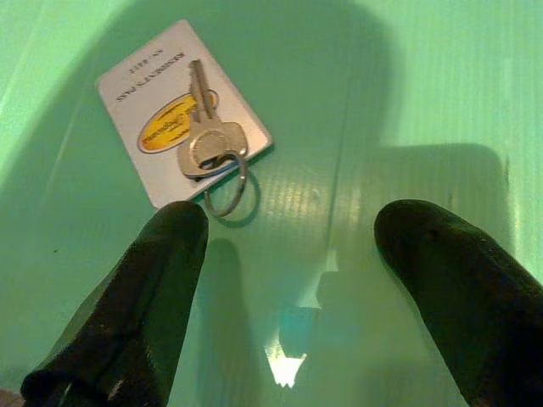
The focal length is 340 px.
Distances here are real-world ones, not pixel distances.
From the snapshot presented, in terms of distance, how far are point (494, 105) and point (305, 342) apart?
97mm

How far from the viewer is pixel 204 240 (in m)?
0.10

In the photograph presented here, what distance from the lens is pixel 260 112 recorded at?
0.420ft

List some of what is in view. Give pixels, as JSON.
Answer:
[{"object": "key ring", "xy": [226, 192]}]

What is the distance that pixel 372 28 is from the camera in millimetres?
127

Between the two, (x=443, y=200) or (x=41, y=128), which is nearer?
(x=443, y=200)

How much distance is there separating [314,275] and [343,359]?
2.6 centimetres

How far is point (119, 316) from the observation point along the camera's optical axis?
58mm

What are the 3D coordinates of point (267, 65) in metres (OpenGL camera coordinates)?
(-0.001, 0.052, -0.132)

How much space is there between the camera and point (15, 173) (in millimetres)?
150

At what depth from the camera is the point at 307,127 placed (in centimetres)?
12.2

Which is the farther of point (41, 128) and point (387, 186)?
point (41, 128)

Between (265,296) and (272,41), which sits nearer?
(265,296)

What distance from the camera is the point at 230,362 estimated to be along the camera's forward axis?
107 mm

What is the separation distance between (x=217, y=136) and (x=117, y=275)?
0.233 ft

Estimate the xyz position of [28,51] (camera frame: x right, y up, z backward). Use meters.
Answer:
(-0.122, 0.075, -0.172)

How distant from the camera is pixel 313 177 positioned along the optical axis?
11.7 cm

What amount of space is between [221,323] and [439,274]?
0.07m
